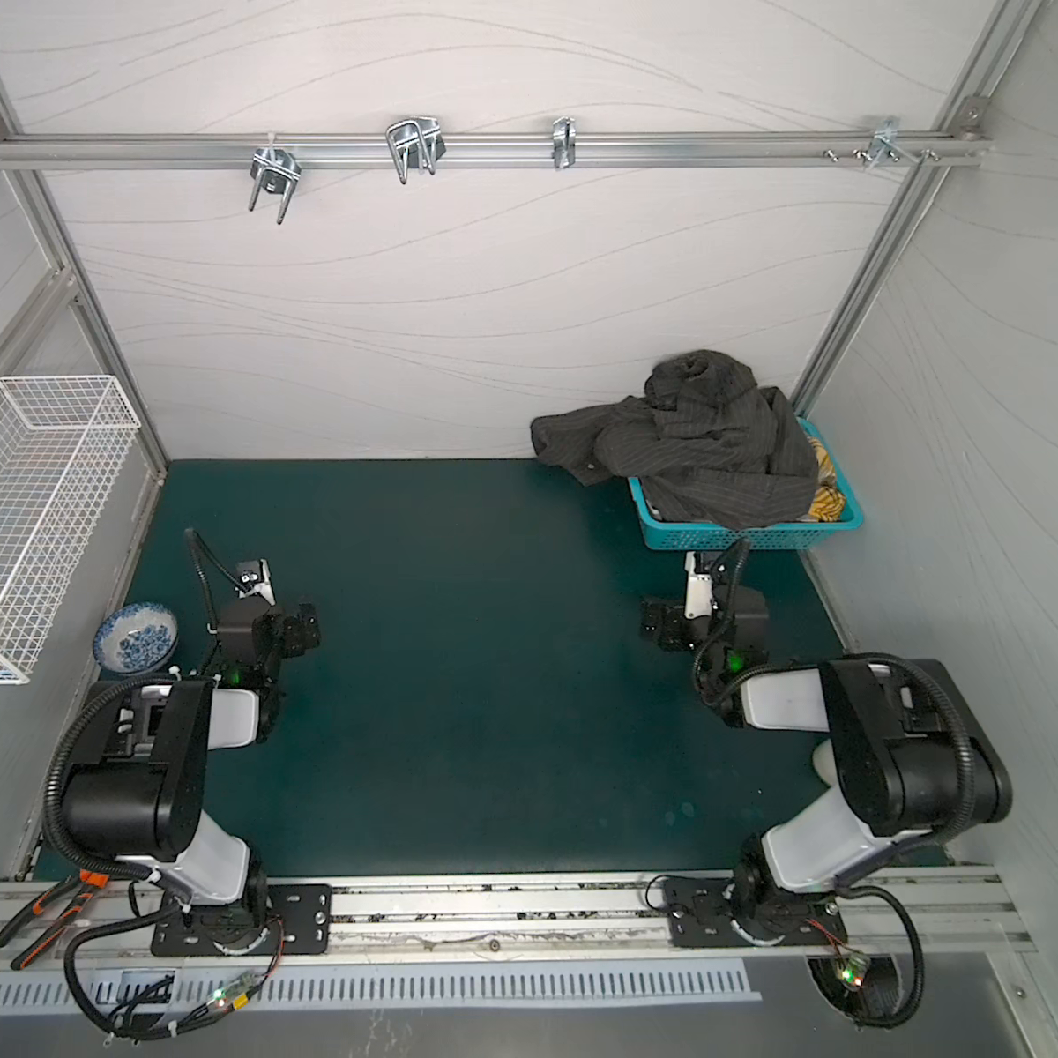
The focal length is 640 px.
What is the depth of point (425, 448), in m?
1.239
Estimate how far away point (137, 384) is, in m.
1.134
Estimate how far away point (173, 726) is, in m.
0.488
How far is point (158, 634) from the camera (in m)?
0.981
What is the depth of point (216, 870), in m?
0.603
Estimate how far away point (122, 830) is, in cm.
44.7
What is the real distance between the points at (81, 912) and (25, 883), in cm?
10.5
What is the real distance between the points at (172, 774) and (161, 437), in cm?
91.3
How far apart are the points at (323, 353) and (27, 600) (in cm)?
63.3
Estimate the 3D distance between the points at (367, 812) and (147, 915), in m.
0.290
